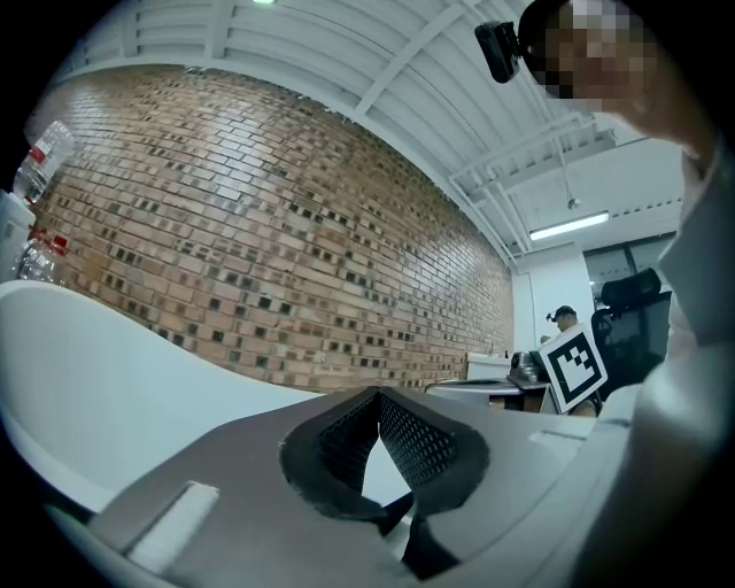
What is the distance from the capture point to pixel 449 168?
173.5 centimetres

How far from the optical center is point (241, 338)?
1.948ft

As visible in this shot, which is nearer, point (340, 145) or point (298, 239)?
point (298, 239)

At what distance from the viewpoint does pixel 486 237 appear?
215.9cm

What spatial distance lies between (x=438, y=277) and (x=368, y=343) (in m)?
0.80

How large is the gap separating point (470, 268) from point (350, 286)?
1420mm

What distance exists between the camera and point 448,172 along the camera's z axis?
174.3 centimetres

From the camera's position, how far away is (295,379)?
68.4cm

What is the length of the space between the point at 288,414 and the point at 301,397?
0.71 meters

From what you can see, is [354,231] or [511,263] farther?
[511,263]

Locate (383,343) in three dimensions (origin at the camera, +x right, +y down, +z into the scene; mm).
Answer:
(74, 274, 953)

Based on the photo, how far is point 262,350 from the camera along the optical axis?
63.1cm

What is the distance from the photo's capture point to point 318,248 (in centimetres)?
82.1

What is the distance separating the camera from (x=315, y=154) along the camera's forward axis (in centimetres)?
86.7

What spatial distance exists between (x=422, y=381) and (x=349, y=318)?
0.69 meters

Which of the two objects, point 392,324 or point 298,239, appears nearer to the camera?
point 298,239

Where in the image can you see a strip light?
[569, 226]

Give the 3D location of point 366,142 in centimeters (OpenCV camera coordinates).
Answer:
(-2.3, -122.2, 112.1)
